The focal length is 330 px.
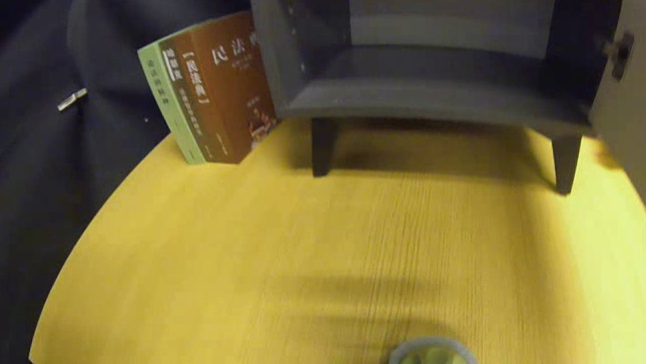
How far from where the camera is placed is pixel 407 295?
10.9cm

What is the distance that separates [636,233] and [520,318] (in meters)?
0.096

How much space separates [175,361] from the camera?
0.332 ft

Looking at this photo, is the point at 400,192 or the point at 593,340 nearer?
the point at 593,340

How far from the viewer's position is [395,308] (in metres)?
0.106

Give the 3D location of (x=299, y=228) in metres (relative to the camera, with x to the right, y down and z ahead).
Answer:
(-0.011, 0.023, 0.145)

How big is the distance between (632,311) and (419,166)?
0.134m

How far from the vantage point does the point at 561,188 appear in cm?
13.7

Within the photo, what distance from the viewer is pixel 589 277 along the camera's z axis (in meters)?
0.098

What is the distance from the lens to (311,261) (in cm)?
12.9

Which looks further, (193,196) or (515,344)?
(193,196)

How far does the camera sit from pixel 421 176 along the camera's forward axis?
0.162 m

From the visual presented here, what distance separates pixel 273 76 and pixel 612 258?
6.84 inches

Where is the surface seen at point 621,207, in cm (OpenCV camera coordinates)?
(16.0, 0.6, 12.5)

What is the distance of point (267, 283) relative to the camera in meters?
0.124

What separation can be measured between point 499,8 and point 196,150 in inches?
8.94

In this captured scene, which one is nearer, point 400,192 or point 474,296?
point 474,296

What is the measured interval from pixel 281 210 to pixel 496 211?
0.331 feet

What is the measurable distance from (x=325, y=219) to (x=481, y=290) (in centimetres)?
7.6

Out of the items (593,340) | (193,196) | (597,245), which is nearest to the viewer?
(593,340)

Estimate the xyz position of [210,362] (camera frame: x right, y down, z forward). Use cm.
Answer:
(-4.7, 7.0, 9.9)

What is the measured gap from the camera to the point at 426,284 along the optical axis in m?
0.111

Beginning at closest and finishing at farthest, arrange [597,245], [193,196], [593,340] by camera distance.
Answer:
[593,340]
[597,245]
[193,196]
